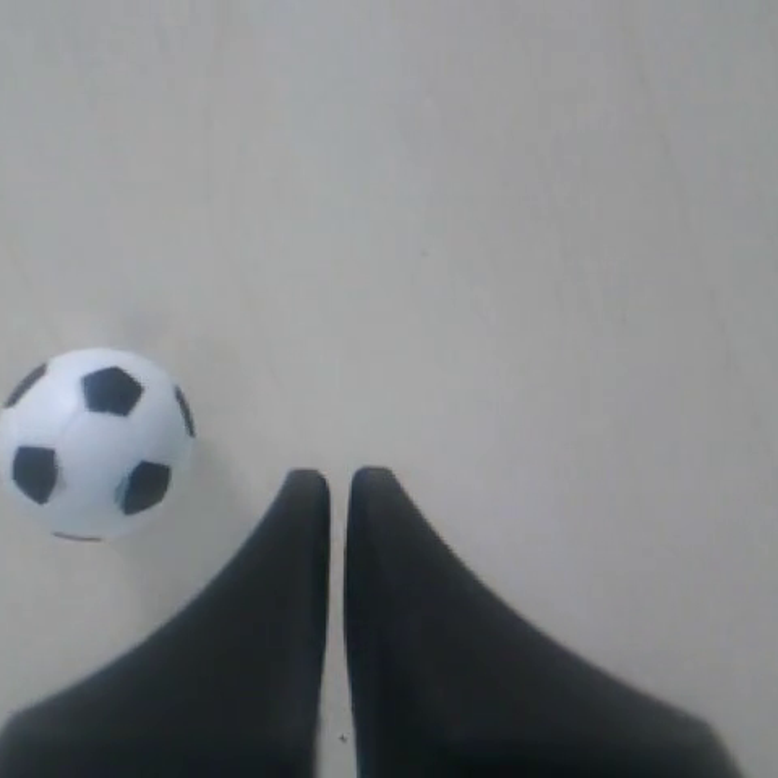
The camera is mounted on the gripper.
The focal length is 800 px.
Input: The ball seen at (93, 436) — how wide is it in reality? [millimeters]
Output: 33 mm
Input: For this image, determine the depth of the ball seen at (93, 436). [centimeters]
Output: 13.3 cm
